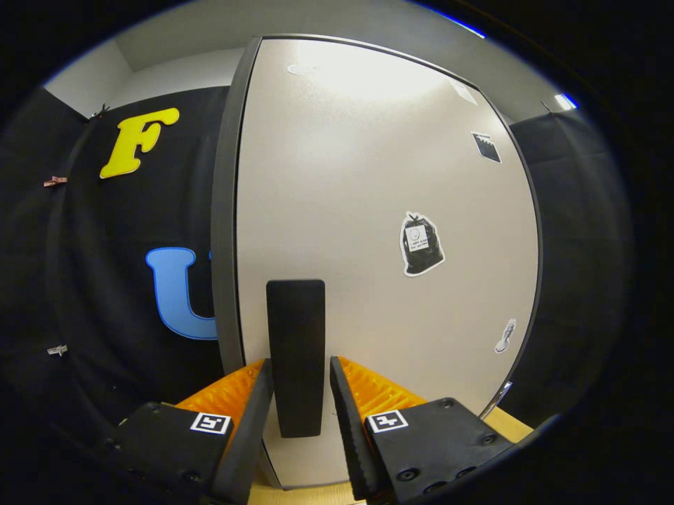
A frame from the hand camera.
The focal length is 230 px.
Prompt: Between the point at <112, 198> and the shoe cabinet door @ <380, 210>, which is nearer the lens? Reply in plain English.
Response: The nearer one is the shoe cabinet door @ <380, 210>.

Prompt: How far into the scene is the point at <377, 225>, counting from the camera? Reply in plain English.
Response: 0.166 meters.

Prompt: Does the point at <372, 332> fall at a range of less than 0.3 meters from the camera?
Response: Yes

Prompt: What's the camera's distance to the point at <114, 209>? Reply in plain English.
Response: 0.430 meters or so.

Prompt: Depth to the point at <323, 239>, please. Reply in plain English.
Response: 0.155 meters from the camera.

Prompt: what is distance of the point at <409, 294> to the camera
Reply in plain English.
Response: Depth: 0.170 meters.

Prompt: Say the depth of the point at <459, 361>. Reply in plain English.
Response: It's roughly 0.184 meters from the lens.

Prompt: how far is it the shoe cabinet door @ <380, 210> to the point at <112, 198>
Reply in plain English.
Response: approx 0.764 meters

